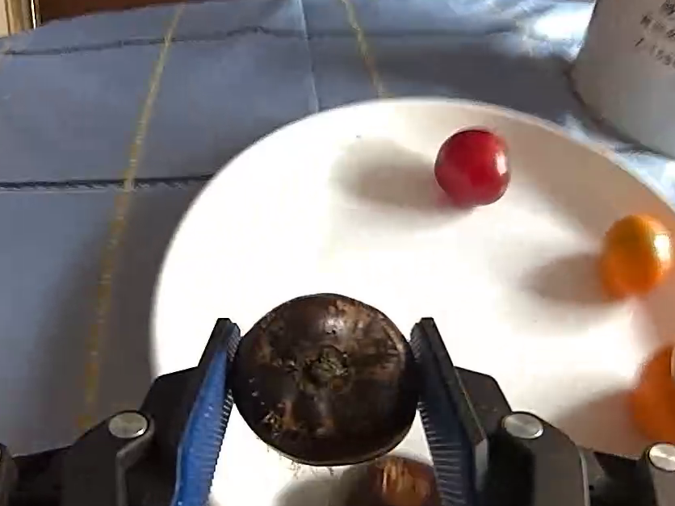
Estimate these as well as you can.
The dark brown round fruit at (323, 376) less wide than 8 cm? Yes.
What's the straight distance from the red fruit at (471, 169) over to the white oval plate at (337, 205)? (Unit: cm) 6.7 cm.
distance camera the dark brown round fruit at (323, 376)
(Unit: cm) 9.8 cm.
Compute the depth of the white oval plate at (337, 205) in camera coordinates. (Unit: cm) 23.9 cm.
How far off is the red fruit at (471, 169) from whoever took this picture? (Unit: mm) 228 mm.
